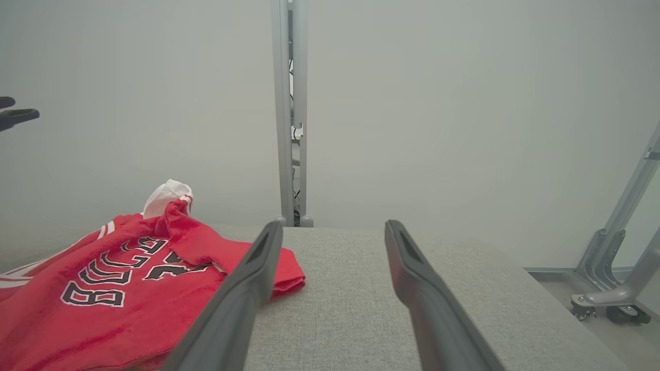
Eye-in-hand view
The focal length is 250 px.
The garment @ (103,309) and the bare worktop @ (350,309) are 9.3 inches apart.
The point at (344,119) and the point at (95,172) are 26.0 inches apart.
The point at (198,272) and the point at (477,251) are 15.6 inches apart.
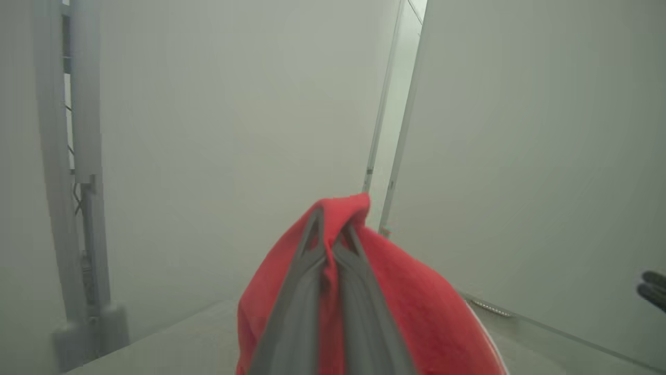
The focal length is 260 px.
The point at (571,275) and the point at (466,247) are 9.3 inches apart.
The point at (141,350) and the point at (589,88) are 37.7 inches apart.
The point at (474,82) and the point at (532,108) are 6.2 inches apart.
